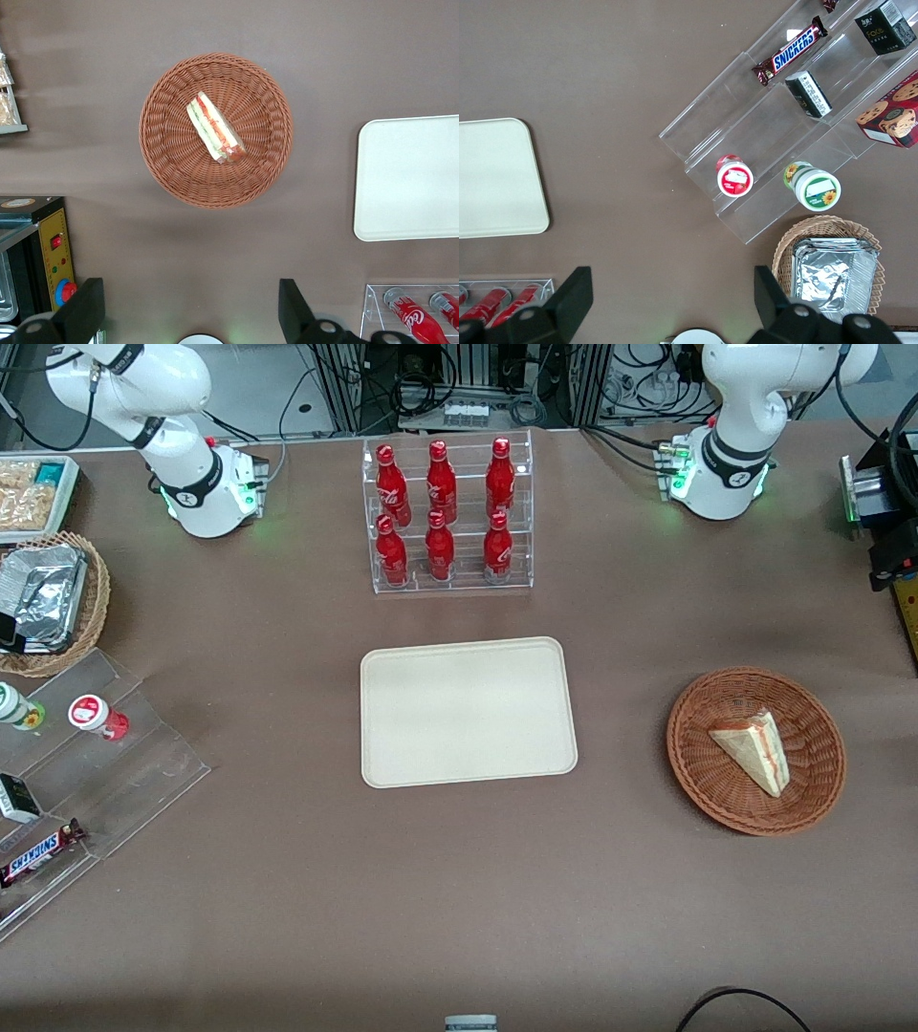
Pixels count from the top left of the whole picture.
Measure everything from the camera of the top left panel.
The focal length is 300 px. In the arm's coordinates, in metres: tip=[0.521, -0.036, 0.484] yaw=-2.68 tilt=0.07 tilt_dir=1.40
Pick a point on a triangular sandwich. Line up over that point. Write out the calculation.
Triangular sandwich: pixel (215, 128)
Going straight down, the gripper lands at: (217, 162)
Gap right in the picture: about -0.001 m
Gap up in the picture: about 0.072 m
Picture right, in the arm's axes = (cos(yaw), sin(yaw)) = (cos(-2.68), sin(-2.68)) = (-0.895, -0.445)
Picture up, in the arm's axes = (-sin(yaw), cos(yaw)) = (0.445, -0.895)
Move = gap right * picture right + gap up * picture up = -0.001 * (-0.895, -0.445) + 0.072 * (0.445, -0.895) = (0.033, -0.064) m
Goal = tip + move = (0.521, -0.036) + (0.033, -0.064) = (0.554, -0.100) m
Length of the move = sqrt(0.033^2 + (-0.064)^2) = 0.072 m
Lined up to begin with (within 0.02 m)? 0.072 >= 0.02, so no
